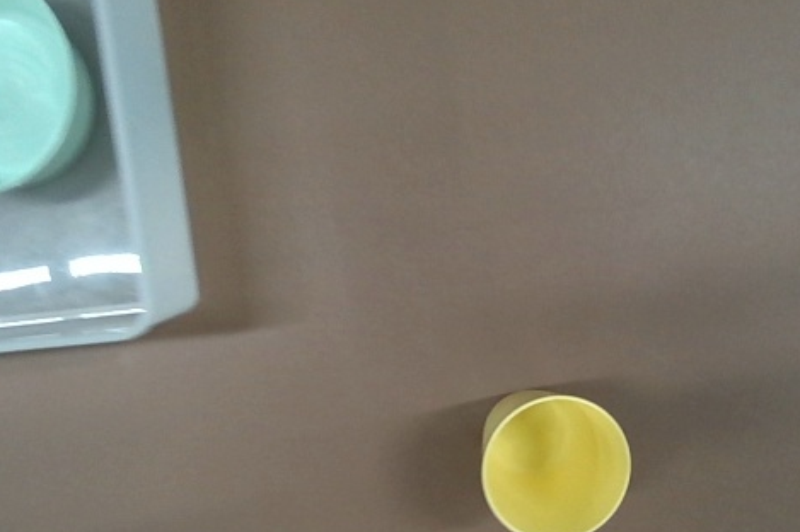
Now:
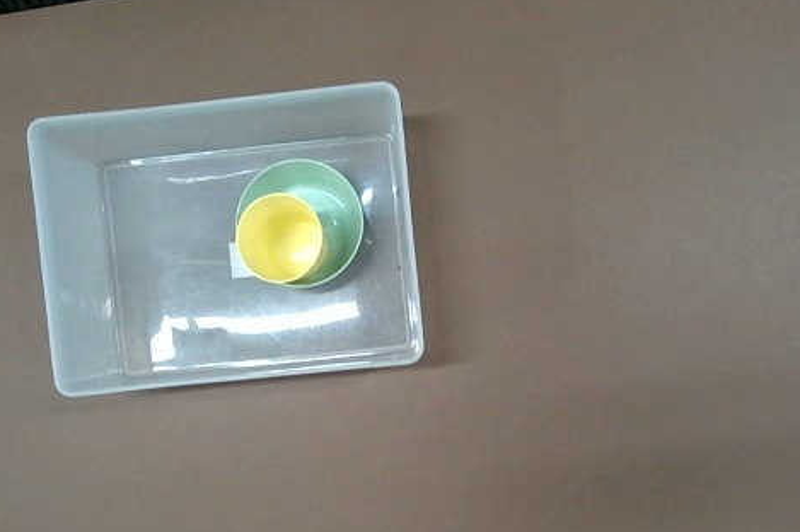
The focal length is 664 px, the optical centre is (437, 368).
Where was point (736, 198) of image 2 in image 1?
[726, 43]
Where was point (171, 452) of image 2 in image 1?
out of view
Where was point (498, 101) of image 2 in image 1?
out of view
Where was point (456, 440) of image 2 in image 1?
[266, 452]
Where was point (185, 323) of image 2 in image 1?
out of view
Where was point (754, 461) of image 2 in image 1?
[741, 475]
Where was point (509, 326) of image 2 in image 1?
[346, 264]
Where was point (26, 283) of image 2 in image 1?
out of view
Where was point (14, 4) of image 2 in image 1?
out of view
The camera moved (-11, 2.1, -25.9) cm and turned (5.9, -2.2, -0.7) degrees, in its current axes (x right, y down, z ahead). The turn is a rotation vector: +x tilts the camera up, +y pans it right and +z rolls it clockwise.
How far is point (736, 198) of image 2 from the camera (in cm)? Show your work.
Match in image 1: (726, 43)
Lens distortion: small
Corrected for the turn = (726, 43) rotated by (-5.9, 2.2, 0.7) degrees = (747, 123)
Disparity in y = 123 - 198 = -75 px
Pixels from centre = 123 - 368 = -245 px
Depth = (focal length * move down - pixels from centre * move ahead) / disparity = (664 * 2.1 - (-245) * (-25.9)) / (-75) = (1394.4 - 6345.5) / (-75) = -4951.1 / (-75) = 66.0 cm
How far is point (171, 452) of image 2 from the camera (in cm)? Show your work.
Match in image 1: out of view, so can't triangulate
Depth by eye ≈ 66.7 cm
